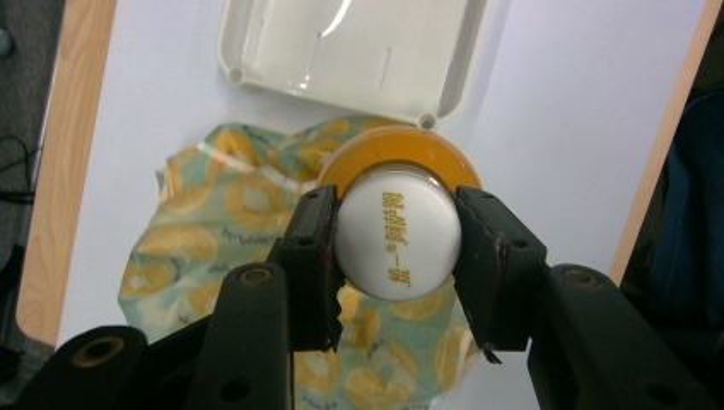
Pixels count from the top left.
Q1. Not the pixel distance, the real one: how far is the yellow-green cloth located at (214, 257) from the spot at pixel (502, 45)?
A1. 28.4 centimetres

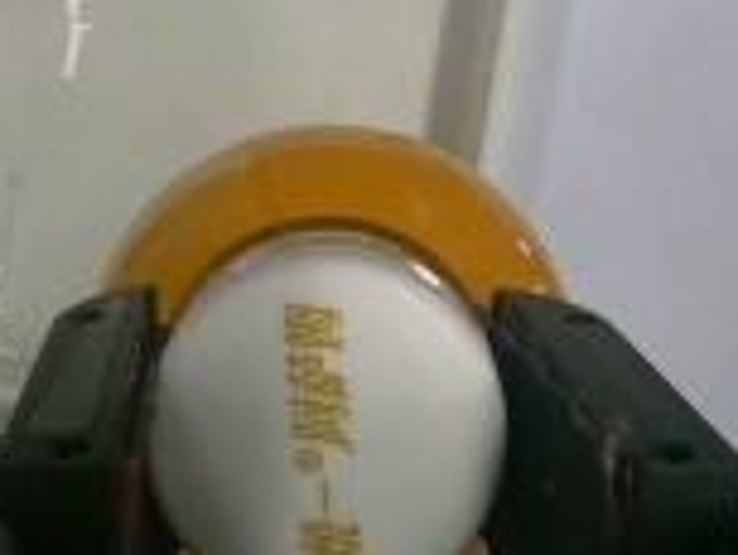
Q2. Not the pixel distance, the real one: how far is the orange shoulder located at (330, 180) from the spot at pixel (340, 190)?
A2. 0.2 centimetres

